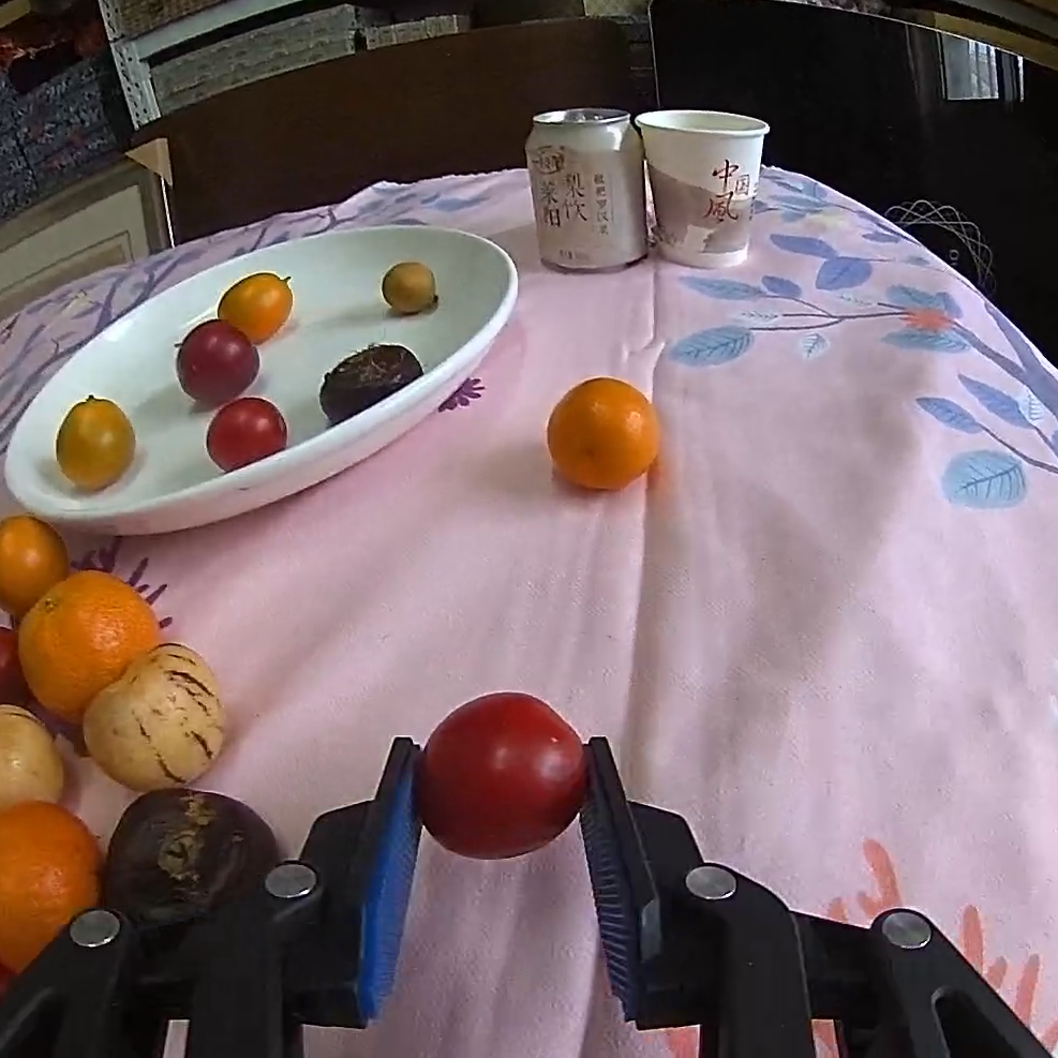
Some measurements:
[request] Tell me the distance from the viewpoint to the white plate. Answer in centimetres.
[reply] About 30.5cm
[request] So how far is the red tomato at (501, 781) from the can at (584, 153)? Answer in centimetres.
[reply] About 31.9cm
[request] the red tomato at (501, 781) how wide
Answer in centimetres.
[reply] About 2.9cm
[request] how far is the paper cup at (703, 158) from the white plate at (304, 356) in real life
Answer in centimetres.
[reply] About 22.7cm
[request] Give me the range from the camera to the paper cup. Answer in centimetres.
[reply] About 27.1cm
